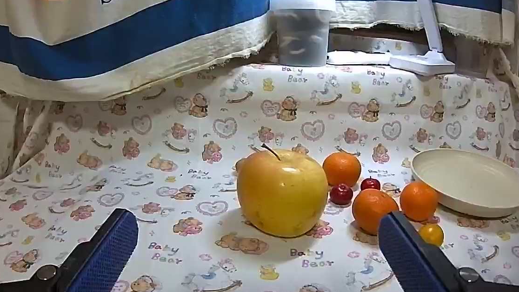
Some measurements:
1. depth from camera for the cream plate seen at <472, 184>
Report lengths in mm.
315
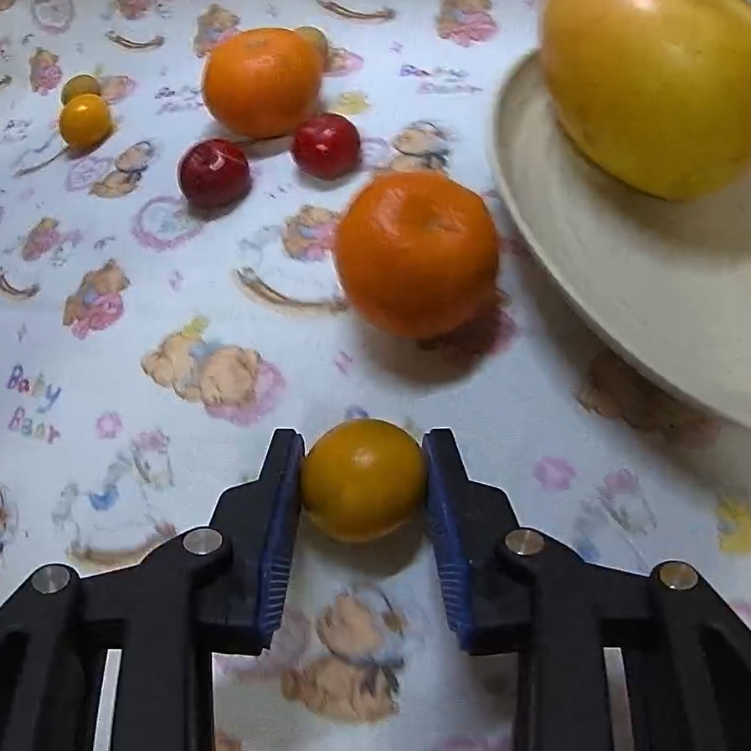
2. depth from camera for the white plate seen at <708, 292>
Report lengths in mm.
136
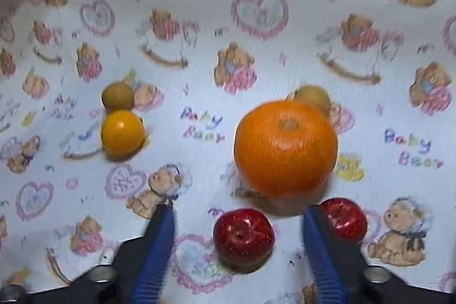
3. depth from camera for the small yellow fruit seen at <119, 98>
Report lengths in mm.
215
